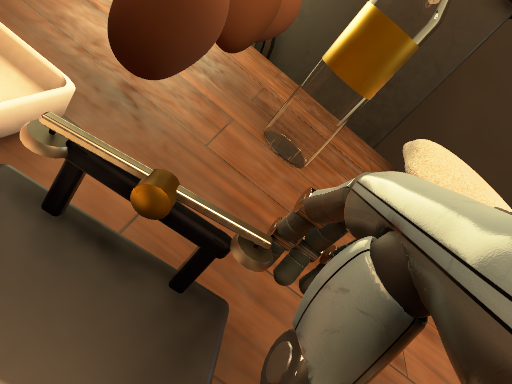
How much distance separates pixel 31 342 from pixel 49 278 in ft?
0.117

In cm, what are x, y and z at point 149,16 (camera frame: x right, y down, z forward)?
(-8.4, -13.8, 29.7)

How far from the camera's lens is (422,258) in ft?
0.291

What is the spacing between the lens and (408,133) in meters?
1.967

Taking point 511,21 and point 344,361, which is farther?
point 511,21

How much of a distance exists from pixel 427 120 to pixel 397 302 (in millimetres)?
2041

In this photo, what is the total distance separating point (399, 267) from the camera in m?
0.098

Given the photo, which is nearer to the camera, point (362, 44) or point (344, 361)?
point (344, 361)

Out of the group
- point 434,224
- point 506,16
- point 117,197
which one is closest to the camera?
point 434,224

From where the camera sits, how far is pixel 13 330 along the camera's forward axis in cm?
17.3

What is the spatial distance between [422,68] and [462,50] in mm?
116

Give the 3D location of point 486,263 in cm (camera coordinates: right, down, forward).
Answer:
(4.2, 1.3, 6.9)

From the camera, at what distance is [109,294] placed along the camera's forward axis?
0.706 ft

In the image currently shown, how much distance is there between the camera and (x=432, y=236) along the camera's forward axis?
0.291ft

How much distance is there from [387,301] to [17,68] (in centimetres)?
35.4

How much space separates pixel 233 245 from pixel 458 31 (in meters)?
1.189

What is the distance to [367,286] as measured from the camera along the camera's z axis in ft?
0.329

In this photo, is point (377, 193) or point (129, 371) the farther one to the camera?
point (129, 371)

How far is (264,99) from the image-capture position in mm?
752

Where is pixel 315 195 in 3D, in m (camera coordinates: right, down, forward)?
(0.030, 0.002, 0.194)

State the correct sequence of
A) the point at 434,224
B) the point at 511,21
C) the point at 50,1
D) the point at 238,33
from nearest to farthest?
the point at 434,224
the point at 50,1
the point at 238,33
the point at 511,21

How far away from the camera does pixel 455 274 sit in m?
0.074

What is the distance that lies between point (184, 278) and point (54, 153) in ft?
0.341
